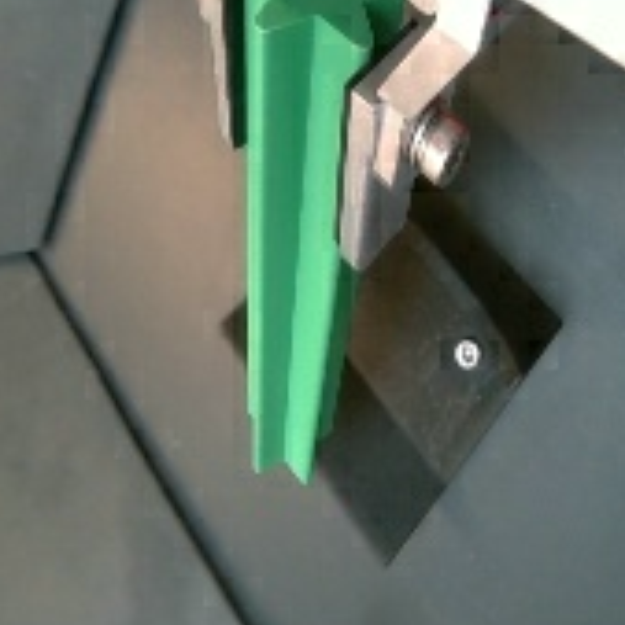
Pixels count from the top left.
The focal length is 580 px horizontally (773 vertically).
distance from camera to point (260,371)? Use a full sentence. Seen from the camera, point (260,371) lies at a depth of 19.0cm.
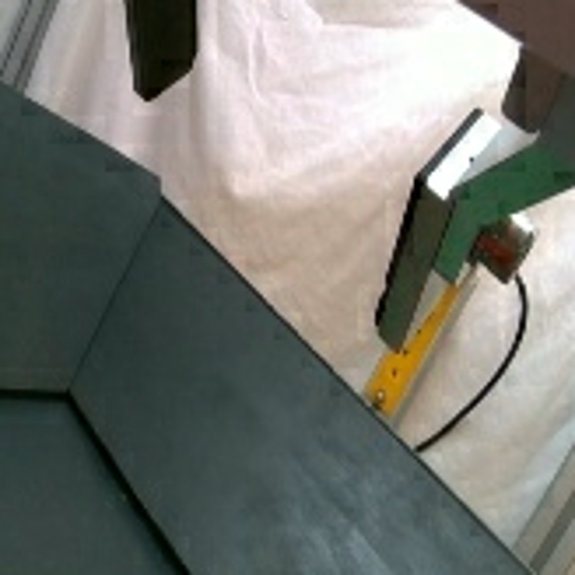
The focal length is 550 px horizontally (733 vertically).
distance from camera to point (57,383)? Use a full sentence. Seen from the camera, point (57,383) lies at a depth of 48.8cm.
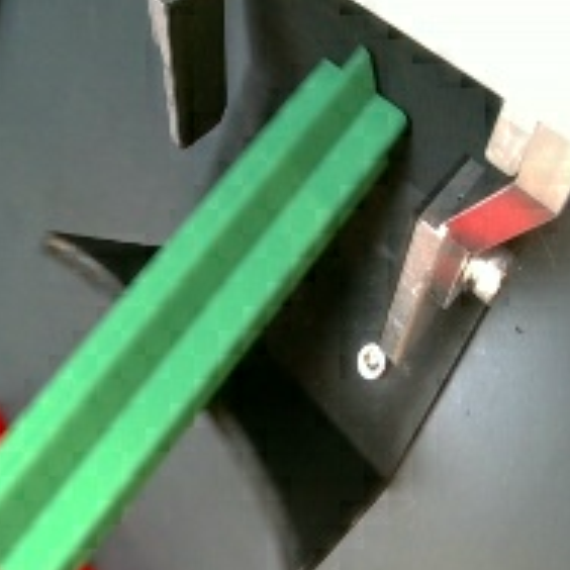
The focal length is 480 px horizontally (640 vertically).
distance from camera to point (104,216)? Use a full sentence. Seen from the camera, point (104,216) lies at a depth of 25.6cm.
